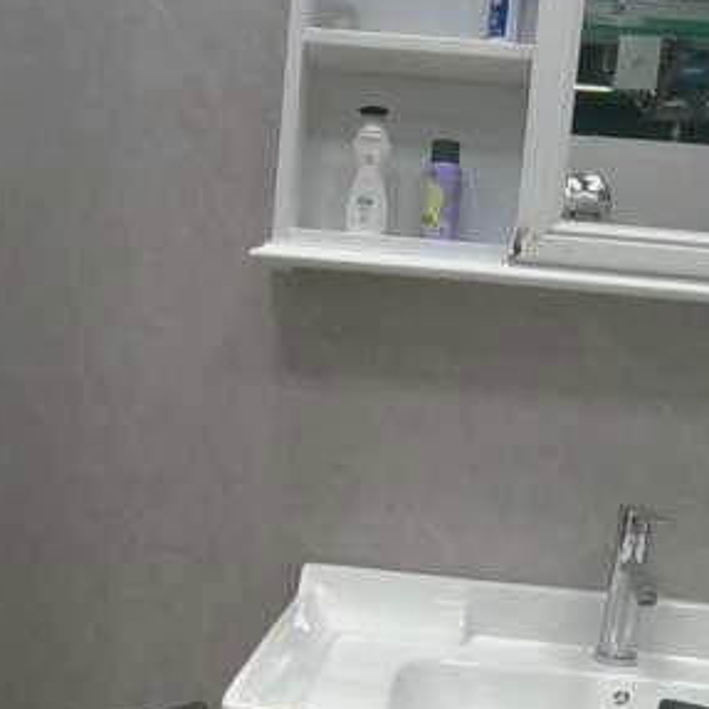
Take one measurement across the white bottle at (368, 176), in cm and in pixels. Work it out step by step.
Actual span ≈ 13.9 cm
Endpoints: (367, 233), (371, 107)
Span in pixels = sqrt((371 - 367)^2 + (233 - 107)^2) = 126 px
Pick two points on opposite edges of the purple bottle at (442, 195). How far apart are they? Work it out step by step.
Actual span ≈ 11.2 cm
Endpoints: (439, 239), (446, 140)
Span in pixels = sqrt((446 - 439)^2 + (239 - 140)^2) = 99 px
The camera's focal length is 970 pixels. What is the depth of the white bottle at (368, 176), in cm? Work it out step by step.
Depth = focal length * actual span / span in pixels = 970 * 13.9 / 126 = 107.0 cm
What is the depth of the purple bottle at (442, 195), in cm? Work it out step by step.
Depth = focal length * actual span / span in pixels = 970 * 11.2 / 99 = 109.7 cm
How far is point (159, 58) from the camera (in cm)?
116.1
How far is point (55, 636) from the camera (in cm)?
127.9
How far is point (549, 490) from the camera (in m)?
1.187
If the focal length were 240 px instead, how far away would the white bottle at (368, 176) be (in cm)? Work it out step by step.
Depth = focal length * actual span / span in pixels = 240 * 13.9 / 126 = 26.5 cm
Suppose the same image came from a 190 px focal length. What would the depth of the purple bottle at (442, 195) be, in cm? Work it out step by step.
Depth = focal length * actual span / span in pixels = 190 * 11.2 / 99 = 21.5 cm
